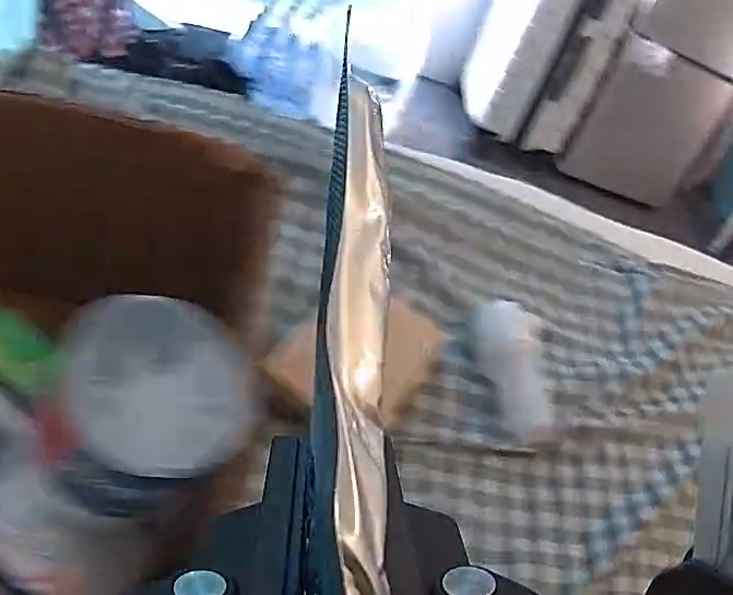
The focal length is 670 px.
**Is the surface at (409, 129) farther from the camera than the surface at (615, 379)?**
yes

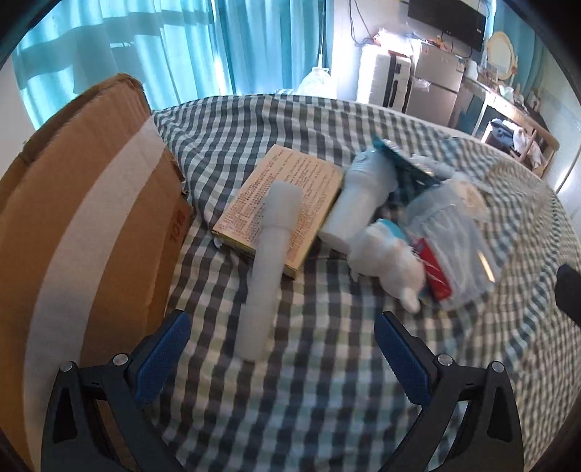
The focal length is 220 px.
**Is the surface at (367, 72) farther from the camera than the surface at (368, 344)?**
yes

